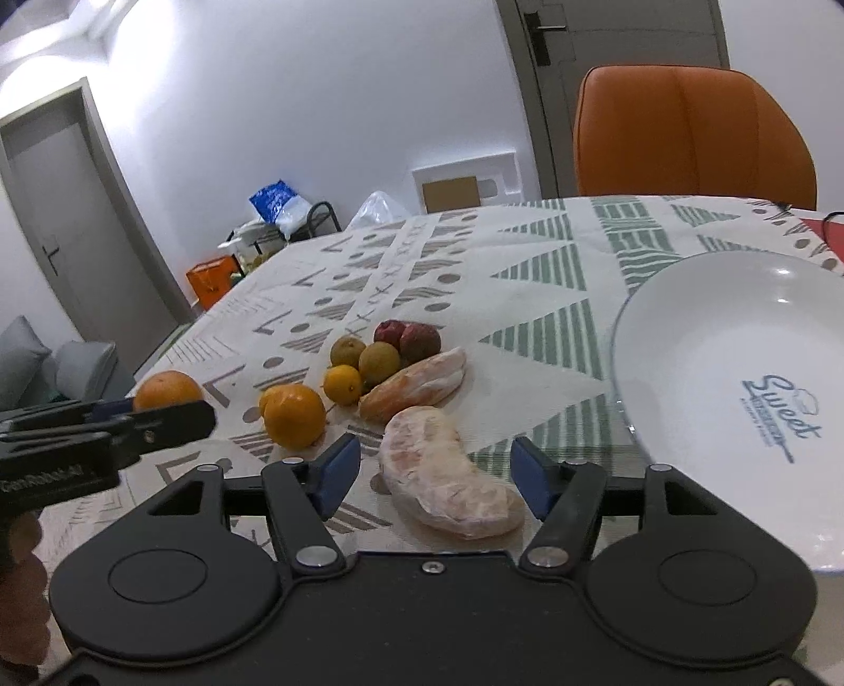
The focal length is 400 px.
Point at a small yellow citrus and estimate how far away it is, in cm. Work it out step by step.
Pixel: (341, 384)
Endpoints: (342, 364), (342, 405)
Span in pixels = 405 - 364 = 41 px
Actual span ≈ 2.5 cm
Distance = focal length × actual span / span in pixels = 400 × 2.5 / 41 = 24.4 cm
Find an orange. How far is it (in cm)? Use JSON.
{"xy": [294, 410], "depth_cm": 21.1}
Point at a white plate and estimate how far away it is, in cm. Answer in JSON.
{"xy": [728, 346], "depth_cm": 18.1}
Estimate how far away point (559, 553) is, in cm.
5.7
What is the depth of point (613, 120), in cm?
50.2
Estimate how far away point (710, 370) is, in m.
0.17
